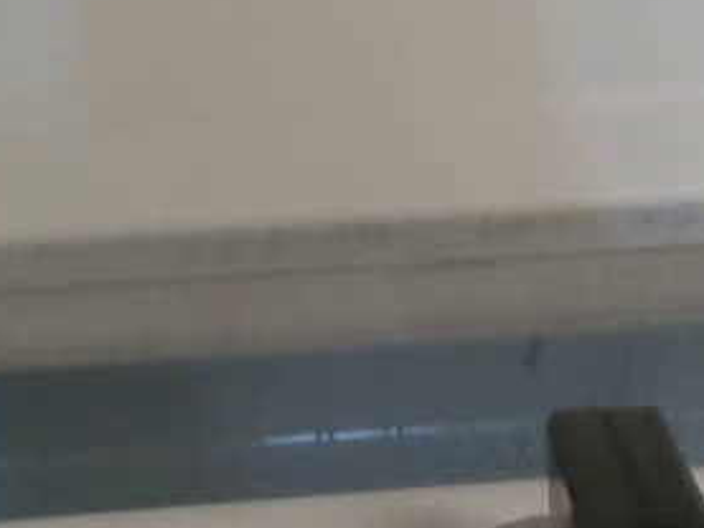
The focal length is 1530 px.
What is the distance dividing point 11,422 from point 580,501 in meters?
0.401

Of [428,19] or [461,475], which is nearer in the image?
[428,19]

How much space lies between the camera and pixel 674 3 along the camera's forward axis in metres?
0.263

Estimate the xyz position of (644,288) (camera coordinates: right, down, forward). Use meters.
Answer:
(0.051, 0.004, 0.272)

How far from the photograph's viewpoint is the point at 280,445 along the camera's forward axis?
1.742ft

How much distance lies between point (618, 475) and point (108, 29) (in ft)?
0.441

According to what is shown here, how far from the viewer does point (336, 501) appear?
0.243m

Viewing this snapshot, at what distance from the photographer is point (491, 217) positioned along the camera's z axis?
0.247 meters

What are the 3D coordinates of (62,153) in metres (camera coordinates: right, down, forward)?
(-0.046, -0.018, 0.245)

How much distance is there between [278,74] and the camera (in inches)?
9.98

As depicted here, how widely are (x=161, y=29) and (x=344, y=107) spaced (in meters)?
0.034

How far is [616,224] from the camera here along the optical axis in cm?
25.3

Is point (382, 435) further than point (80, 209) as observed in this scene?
Yes

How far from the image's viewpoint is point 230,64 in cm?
25.4

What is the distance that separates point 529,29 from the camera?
260 mm

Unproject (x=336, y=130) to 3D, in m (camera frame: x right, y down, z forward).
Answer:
(-0.002, -0.022, 0.250)

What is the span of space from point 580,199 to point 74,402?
1.041ft

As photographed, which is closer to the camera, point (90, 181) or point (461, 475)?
point (90, 181)

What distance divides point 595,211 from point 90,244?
81mm

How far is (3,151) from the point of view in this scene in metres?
0.245
